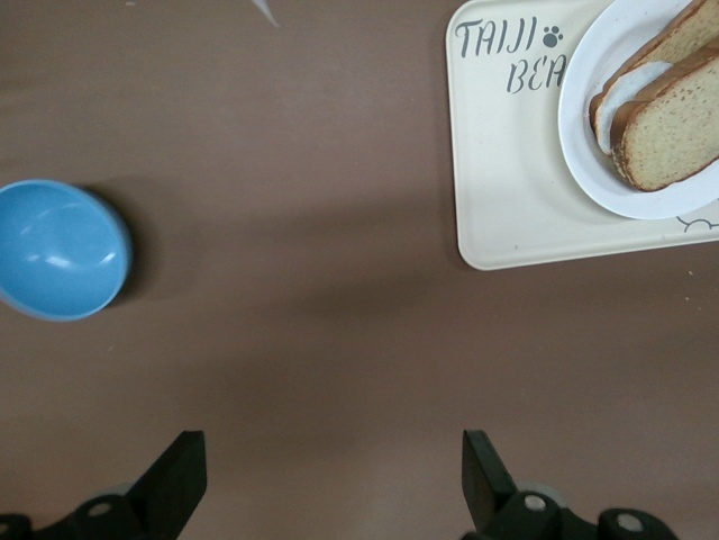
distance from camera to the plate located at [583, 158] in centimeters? Looks like 44.5 centimeters.
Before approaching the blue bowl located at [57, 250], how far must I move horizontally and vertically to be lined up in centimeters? Go 30.3 centimeters to the left and 6.3 centimeters up.
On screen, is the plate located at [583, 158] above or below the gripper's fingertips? The plate located at [583, 158] appears above the gripper's fingertips in the frame.
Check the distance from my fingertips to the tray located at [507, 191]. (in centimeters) 37.3 centimeters away.
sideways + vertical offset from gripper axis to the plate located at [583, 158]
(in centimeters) 23.7 centimeters to the right and 15.7 centimeters up to line up with the plate located at [583, 158].
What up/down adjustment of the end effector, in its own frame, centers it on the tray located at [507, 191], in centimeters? The TCP, moving up or down in the end effector's frame to center on the tray located at [507, 191], needs to go 12.4 centimeters up.
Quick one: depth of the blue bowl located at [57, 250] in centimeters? It's 44.3 centimeters away.
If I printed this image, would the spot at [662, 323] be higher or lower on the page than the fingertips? In the image, the spot at [662, 323] appears higher than the fingertips.
